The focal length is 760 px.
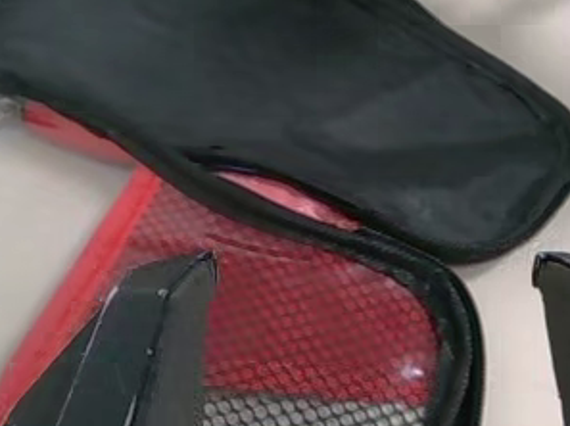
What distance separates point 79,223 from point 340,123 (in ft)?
0.329

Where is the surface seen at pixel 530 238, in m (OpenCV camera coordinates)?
(0.082, 0.009, 0.251)

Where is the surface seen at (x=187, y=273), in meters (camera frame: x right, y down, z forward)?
(-0.011, 0.007, 0.089)

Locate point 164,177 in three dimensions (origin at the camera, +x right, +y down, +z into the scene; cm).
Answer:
(-3.8, -1.1, 24.3)

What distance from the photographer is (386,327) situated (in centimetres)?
21.6

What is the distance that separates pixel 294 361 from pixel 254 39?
0.163 m

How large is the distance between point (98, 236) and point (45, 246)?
0.068 feet

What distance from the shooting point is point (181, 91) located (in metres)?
0.288

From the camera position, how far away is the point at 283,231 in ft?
0.754

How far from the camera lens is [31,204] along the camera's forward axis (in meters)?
0.250

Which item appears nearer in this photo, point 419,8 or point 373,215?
point 373,215

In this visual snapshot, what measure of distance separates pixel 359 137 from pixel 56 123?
10.7 cm

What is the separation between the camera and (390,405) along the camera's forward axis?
0.199 m

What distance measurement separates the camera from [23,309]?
0.720 feet

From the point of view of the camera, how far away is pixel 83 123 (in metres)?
0.256

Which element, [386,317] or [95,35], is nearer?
[386,317]

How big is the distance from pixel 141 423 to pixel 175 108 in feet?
0.727

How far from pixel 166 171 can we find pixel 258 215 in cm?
3.4

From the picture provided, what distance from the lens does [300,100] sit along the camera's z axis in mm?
291

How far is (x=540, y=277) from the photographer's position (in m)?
0.109
